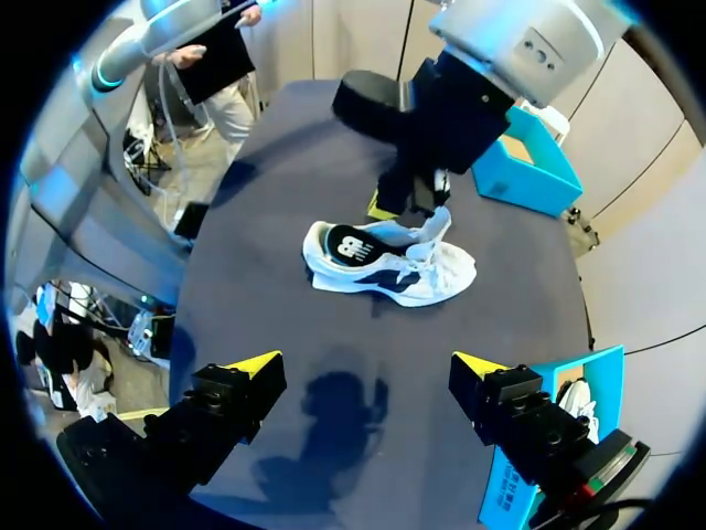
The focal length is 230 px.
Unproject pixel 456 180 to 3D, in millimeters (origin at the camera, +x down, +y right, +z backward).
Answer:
(-226, 218, -517)

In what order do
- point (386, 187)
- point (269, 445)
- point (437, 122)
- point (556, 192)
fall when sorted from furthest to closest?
point (556, 192) > point (269, 445) > point (386, 187) > point (437, 122)

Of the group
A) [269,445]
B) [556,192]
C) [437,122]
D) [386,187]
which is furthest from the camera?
[556,192]

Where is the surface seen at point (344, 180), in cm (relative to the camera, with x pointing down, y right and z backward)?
(-20.1, -5.2, -48.5)

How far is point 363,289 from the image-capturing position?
0.39 m

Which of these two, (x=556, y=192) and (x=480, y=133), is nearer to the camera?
(x=480, y=133)

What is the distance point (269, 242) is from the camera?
1.367 ft

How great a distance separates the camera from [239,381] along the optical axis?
0.218 feet

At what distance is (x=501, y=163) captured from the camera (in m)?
0.41

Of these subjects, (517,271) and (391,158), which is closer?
(517,271)

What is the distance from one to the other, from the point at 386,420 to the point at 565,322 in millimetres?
473

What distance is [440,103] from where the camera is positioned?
11.1 centimetres

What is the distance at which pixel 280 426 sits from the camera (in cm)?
30.1

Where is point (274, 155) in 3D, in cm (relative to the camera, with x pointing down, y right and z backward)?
(-29.7, -24.0, -50.5)

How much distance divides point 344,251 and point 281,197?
0.24m

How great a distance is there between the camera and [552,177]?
15.27 inches

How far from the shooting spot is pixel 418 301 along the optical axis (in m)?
0.38

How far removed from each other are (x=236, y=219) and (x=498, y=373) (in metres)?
0.51

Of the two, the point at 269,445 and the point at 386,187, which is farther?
the point at 269,445

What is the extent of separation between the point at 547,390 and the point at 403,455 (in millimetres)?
254

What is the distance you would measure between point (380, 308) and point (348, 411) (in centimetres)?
18.2

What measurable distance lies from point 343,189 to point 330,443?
0.49 meters

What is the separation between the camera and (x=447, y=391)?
0.34 meters
